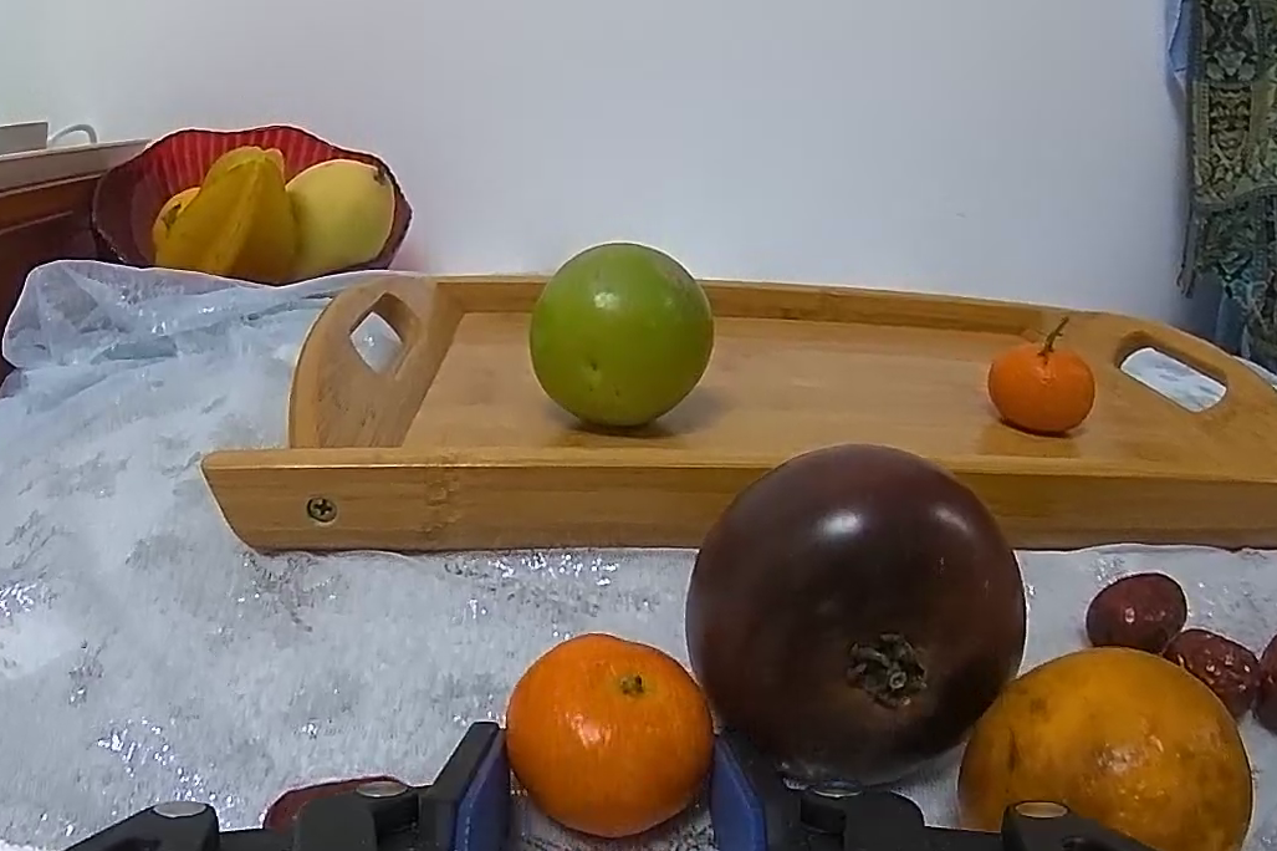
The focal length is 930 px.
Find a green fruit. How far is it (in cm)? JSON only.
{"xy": [619, 339], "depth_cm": 27.5}
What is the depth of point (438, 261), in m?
0.740
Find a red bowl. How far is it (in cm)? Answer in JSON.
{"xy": [128, 198], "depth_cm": 54.8}
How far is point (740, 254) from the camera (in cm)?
75.5
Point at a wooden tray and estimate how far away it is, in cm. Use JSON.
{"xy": [841, 372], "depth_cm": 37.7}
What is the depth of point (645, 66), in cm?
68.5
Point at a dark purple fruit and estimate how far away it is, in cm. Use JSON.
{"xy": [1144, 609], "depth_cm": 20.0}
